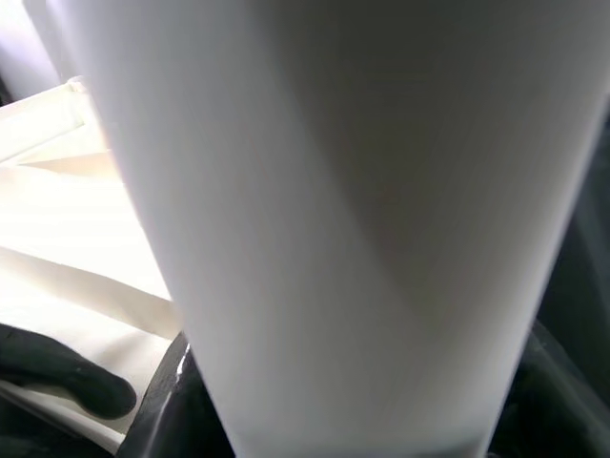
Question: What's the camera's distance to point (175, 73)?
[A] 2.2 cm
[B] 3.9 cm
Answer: B

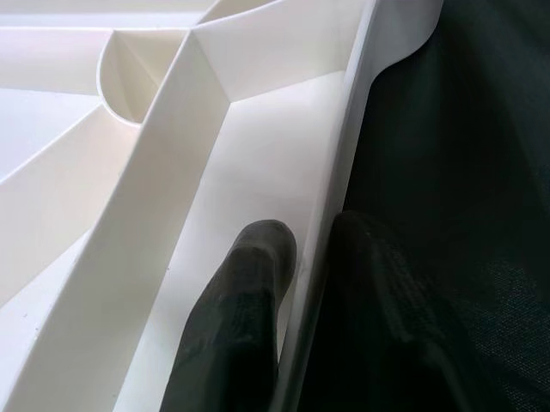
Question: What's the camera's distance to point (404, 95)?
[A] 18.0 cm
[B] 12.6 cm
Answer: B

